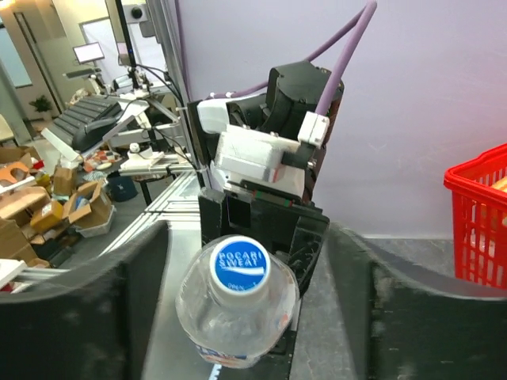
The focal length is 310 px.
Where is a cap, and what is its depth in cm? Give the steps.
Position in the image: (240, 261)
Edge pixels: (240, 236), (240, 302)
Size in pixels = 302 - 236 = 66 px
Physical size ≈ 3.1 cm
Distance from the camera = focal length · physical size / size in pixels = 310 · 3.1 / 66 = 14.6 cm
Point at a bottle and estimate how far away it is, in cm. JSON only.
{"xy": [238, 294], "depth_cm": 14.3}
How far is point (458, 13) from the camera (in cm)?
56.6
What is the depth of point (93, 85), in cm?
385.5
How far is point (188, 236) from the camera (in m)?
0.898
